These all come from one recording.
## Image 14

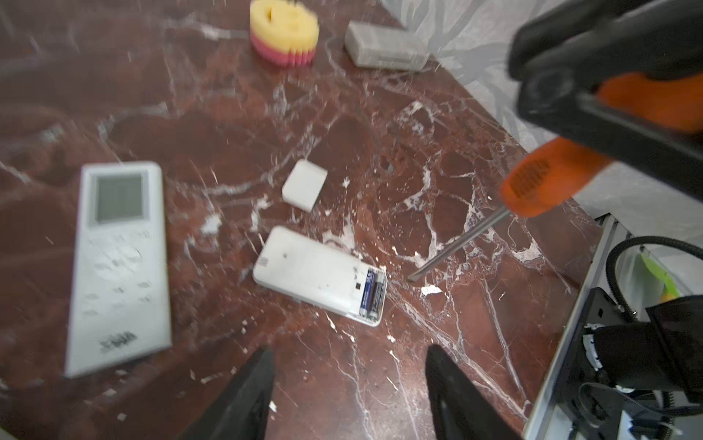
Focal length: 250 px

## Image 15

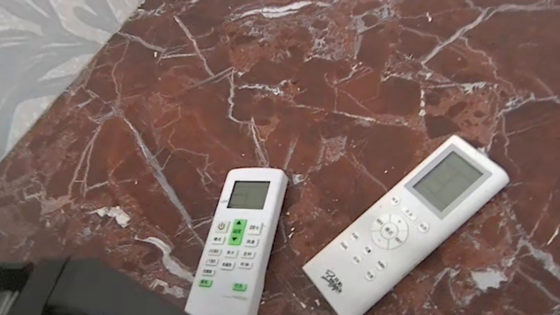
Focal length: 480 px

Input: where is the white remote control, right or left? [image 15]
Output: Right.
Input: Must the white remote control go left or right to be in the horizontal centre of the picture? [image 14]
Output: Right.
